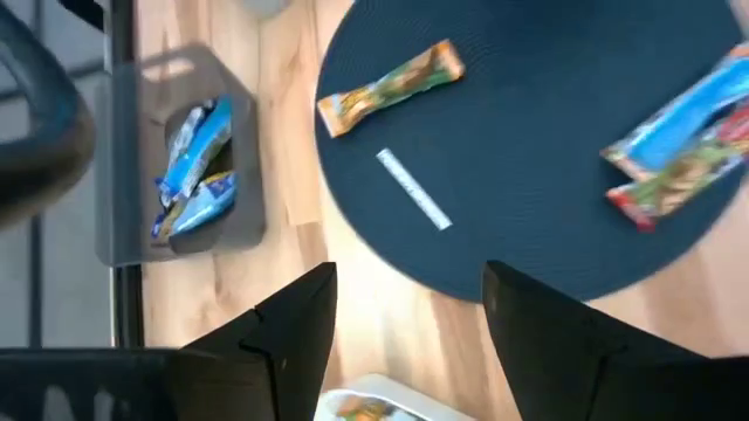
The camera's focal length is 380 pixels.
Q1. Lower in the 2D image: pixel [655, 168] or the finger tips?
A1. In the 2D image, the finger tips appear lower than pixel [655, 168].

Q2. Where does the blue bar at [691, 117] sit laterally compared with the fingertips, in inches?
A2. 9 in to the right.

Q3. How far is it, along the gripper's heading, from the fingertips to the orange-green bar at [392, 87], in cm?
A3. Around 29 cm forward.

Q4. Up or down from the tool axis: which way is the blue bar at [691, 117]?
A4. It's up.

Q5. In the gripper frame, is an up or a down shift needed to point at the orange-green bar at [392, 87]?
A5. You'd move up.

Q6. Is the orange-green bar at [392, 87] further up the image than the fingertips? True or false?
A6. True.

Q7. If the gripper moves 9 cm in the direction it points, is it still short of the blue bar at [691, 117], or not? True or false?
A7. true

